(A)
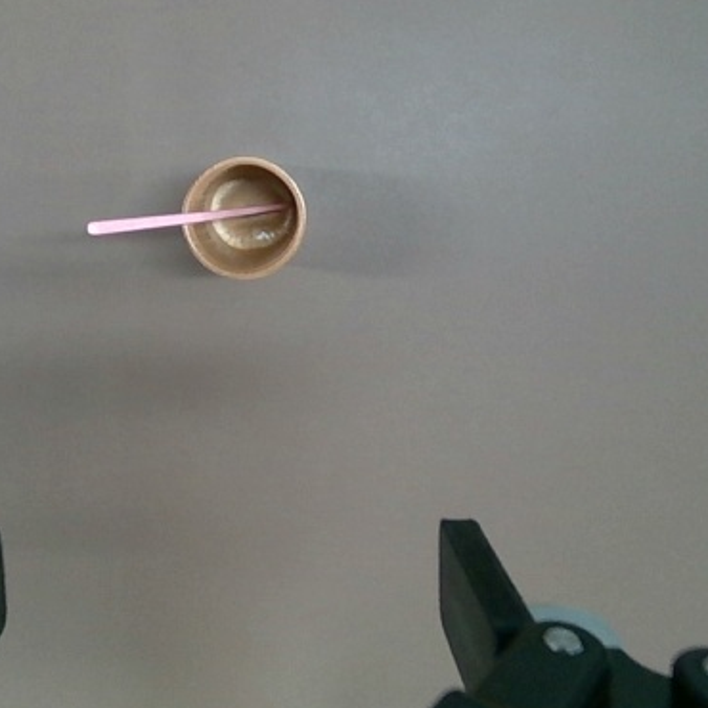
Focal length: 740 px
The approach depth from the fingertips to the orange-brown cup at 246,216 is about 44.5 cm.
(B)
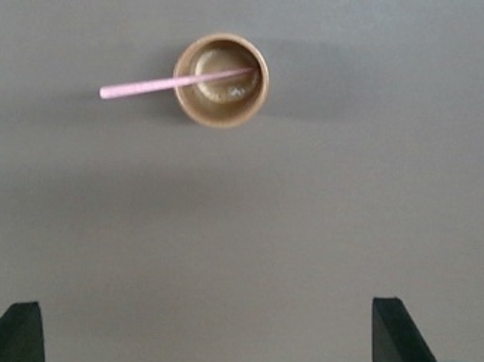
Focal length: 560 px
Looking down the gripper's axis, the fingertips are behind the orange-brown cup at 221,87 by 43.0 cm.
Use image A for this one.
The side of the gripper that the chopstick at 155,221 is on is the left.
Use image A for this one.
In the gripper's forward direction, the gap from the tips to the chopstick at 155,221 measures 40.8 cm.
